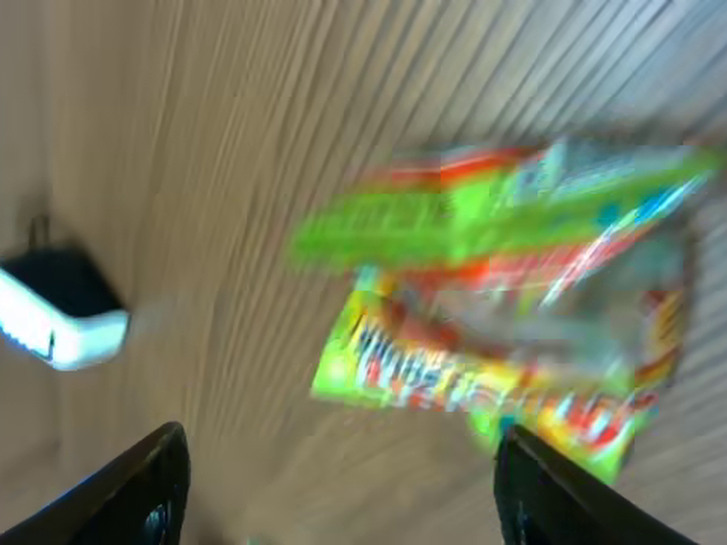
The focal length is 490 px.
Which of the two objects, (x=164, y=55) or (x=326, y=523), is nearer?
(x=164, y=55)

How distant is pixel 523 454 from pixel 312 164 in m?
0.196

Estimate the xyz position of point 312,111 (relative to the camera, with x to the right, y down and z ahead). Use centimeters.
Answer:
(-2.5, -7.9, 23.8)

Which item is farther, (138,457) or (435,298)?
(435,298)

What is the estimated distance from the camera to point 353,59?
213 millimetres

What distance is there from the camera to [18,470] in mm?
992

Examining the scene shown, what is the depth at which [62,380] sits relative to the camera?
0.741m

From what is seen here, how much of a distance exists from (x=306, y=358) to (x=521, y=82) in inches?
8.19

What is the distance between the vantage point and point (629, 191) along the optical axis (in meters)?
0.139

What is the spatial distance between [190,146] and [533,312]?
0.792ft

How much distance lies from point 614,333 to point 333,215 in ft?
0.336

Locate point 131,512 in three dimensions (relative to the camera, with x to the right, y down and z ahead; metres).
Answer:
(-0.034, 0.035, 0.069)

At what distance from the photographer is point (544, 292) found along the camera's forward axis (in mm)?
159

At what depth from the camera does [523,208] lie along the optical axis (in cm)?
16.3

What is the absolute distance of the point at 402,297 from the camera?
0.186 meters

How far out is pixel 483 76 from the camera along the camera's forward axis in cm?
18.3

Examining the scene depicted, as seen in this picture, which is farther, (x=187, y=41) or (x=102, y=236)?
(x=102, y=236)

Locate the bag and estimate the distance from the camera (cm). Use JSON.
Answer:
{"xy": [511, 317], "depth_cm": 16.7}
